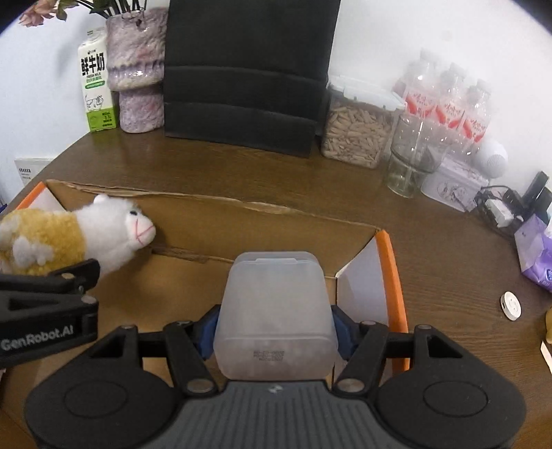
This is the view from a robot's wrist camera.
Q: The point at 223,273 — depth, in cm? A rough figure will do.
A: 22
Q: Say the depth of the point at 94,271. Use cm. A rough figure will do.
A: 13
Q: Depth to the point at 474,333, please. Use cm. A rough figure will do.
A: 21
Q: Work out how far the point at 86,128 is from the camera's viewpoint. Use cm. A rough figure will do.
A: 51
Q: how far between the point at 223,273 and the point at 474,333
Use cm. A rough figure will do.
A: 27
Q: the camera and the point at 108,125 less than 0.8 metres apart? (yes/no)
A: yes
